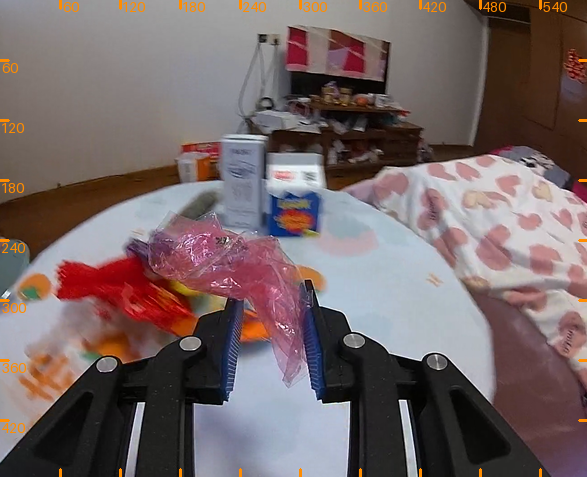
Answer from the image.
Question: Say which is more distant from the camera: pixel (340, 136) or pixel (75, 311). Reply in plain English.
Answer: When pixel (340, 136) and pixel (75, 311) are compared by camera distance, the farther is pixel (340, 136).

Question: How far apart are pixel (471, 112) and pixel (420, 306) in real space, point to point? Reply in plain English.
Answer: Going straight from pixel (471, 112) to pixel (420, 306) covers 4.15 meters.

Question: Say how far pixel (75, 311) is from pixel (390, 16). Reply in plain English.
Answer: Pixel (75, 311) and pixel (390, 16) sit about 3.02 meters from each other.

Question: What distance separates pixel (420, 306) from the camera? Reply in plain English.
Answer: The camera is separated from pixel (420, 306) by 0.29 meters.

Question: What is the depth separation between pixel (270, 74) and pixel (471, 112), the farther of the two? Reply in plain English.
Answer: The camera's distance to pixel (471, 112) is greater than its distance to pixel (270, 74) by 1.21 meters.

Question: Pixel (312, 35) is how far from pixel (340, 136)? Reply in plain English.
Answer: The estimated distance from pixel (312, 35) to pixel (340, 136) is 0.82 meters.

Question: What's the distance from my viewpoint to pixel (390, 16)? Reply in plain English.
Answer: From the lens, pixel (390, 16) is about 1.92 meters away.

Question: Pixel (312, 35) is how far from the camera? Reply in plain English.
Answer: By my estimate, pixel (312, 35) is 1.66 meters from the camera.

